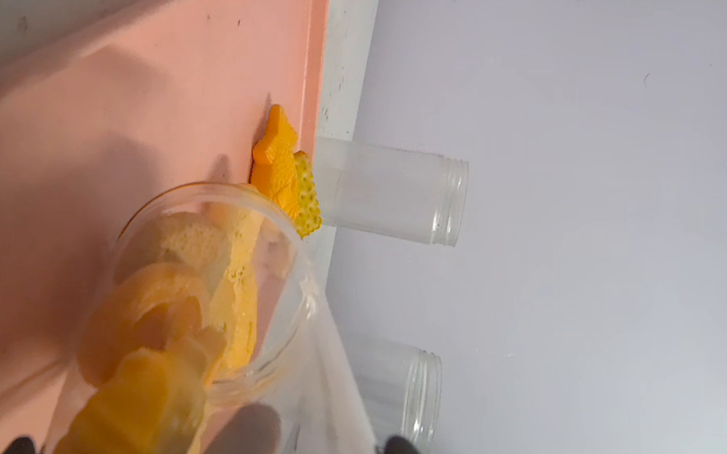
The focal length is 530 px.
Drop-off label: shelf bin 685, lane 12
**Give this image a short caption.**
Yellow and orange pieces in a clear container

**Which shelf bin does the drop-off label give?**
Bin 685

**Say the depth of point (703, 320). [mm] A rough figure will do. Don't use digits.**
Eight hundred eighty-nine millimetres

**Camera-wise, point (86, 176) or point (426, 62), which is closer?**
Point (86, 176)

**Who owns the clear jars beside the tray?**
I can't tell from the photo.

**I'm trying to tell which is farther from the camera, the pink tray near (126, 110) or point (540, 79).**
Point (540, 79)

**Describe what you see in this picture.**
A clear container holding yellow and orange toy-like pieces is held close to the camera over a pink tray, with more such pieces on the tray and two clear, open jars standing beside it against a pale background.

